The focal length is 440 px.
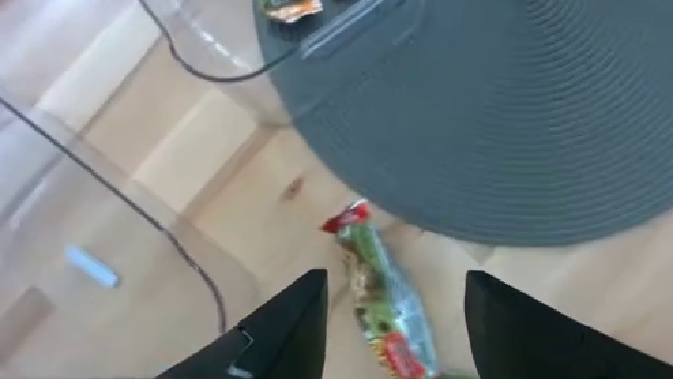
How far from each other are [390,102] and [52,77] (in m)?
0.24

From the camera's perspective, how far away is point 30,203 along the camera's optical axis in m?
0.31

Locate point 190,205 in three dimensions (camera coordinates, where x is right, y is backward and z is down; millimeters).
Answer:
(-99, -303, 11)

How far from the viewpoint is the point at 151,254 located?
0.984 feet

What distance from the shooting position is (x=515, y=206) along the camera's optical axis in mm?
286

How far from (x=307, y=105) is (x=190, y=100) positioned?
8.2 cm

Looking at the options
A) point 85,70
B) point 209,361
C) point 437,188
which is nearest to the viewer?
point 209,361

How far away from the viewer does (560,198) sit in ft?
0.93

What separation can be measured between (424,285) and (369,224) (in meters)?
0.06

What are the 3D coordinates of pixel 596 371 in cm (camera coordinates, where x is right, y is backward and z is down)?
(3.6, -5.7, 2.5)

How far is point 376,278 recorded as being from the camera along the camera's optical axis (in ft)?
0.87

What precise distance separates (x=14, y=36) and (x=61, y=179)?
4.45 inches

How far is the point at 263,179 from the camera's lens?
0.991 feet

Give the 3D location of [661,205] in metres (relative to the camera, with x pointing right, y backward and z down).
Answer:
(0.214, -0.278, 0.010)

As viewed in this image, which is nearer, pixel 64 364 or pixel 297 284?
pixel 297 284

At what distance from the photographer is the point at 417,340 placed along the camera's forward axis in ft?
0.86

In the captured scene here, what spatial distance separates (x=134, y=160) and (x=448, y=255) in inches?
8.81

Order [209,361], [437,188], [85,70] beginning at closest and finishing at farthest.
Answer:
[209,361] < [437,188] < [85,70]

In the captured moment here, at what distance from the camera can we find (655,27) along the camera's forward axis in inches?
11.62

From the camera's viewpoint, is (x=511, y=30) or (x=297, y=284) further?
(x=511, y=30)

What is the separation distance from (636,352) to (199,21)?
328 mm

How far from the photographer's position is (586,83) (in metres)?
0.29
